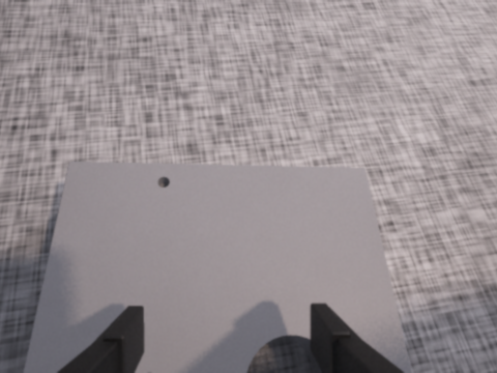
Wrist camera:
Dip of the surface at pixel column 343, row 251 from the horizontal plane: 0 deg
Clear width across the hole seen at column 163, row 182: 6 mm
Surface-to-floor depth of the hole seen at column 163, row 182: 7 mm
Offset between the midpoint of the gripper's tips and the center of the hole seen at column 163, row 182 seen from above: 71 mm
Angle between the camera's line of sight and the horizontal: 64 deg
